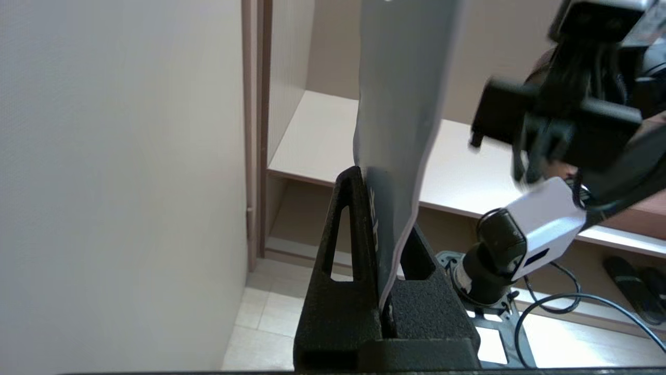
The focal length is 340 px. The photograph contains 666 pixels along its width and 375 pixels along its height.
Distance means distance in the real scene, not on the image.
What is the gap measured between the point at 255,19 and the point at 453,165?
73.7cm

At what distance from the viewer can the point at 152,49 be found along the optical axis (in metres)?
0.373

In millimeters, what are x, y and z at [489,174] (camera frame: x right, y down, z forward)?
(510, -57, 1116)

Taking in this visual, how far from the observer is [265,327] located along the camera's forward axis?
1067 mm

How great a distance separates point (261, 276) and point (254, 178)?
44.4 centimetres

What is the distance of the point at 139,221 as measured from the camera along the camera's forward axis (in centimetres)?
40.3

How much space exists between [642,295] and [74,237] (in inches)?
80.52

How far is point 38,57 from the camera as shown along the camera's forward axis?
24.2 centimetres

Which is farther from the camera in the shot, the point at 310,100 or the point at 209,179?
the point at 310,100

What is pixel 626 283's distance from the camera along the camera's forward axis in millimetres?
1527

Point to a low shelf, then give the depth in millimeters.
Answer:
[312, 151], 1006 millimeters

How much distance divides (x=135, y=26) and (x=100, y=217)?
19.3 centimetres

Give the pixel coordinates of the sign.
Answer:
[403,104]

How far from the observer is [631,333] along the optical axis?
4.665 feet

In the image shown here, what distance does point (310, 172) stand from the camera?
94.3 cm

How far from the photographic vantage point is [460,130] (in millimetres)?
1241

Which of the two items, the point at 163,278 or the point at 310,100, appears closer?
the point at 163,278

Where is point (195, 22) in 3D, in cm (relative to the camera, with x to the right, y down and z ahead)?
(-18.5, -22.8, 45.6)
